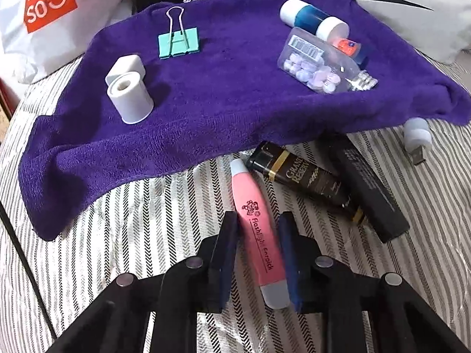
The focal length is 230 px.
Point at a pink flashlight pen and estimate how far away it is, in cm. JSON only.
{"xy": [262, 247], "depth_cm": 11.0}
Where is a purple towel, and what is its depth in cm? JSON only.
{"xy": [222, 99], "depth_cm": 17.2}
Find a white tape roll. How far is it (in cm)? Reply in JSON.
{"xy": [127, 92], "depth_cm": 13.9}
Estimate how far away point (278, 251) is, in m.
0.110
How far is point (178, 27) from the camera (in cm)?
22.5
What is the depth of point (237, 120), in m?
0.122
